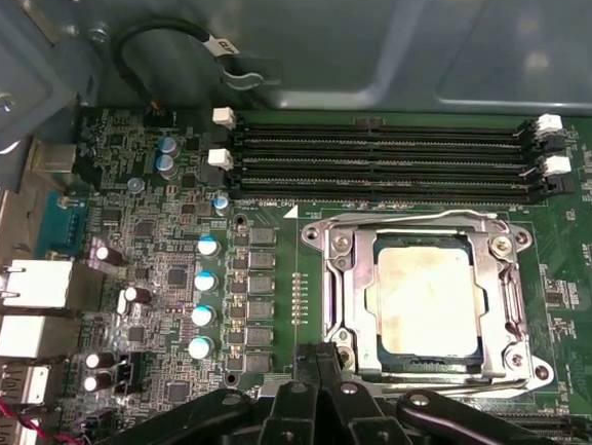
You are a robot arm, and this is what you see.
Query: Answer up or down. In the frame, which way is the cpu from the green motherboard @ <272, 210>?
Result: down
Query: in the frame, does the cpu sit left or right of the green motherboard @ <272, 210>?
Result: right
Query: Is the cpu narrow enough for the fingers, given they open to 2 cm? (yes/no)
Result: No
